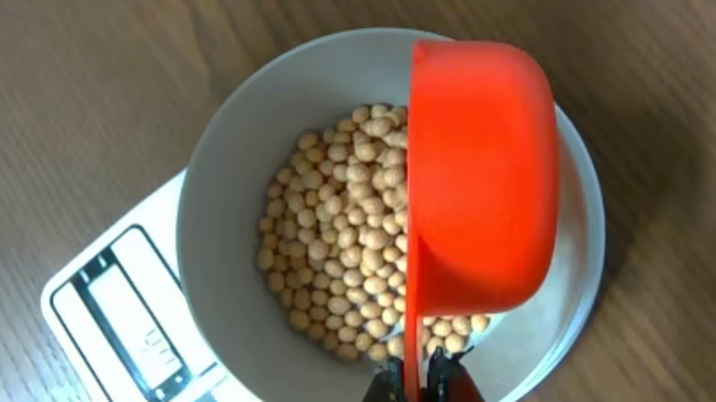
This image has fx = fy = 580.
Question: Work out how far the spot at (x=240, y=367) is from the spot at (x=387, y=181). Measure in mm. Format: JSON
Answer: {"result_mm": 74}

Question: Work out how far the spot at (x=234, y=371) is from the spot at (x=45, y=358). Measure in mm. Format: JSON
Answer: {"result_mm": 146}

Question: Work out how far the spot at (x=376, y=379) is from the spot at (x=709, y=360). Measure in mm. Format: JSON
Answer: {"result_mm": 192}

